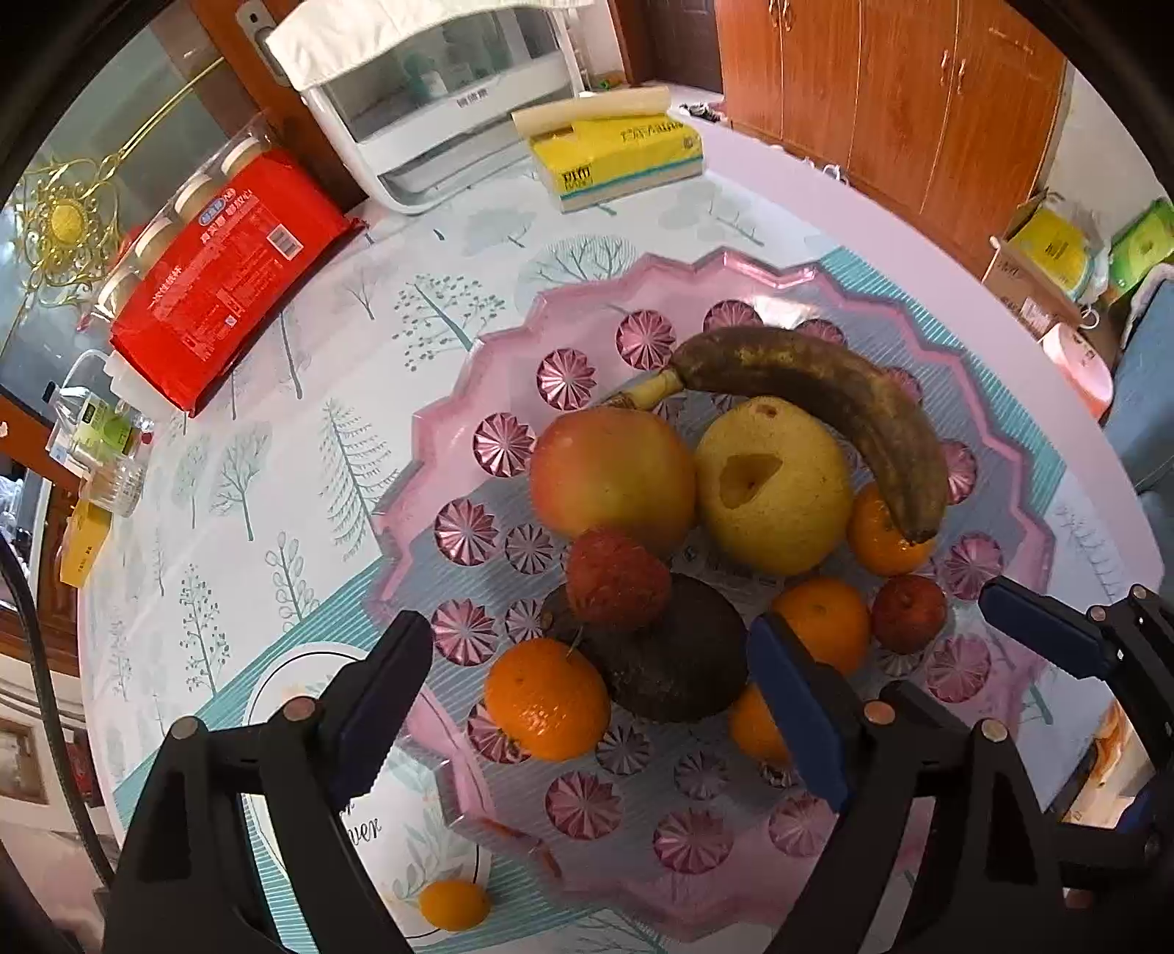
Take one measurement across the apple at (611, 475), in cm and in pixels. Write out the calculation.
Actual size ≈ 6.1 cm
Endpoints: (531, 459), (696, 492)
Size in the image = √((696 − 531)² + (492 − 459)²) = 168 px
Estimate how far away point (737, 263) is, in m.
0.18
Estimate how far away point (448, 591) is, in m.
0.17
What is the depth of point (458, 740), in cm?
14.1
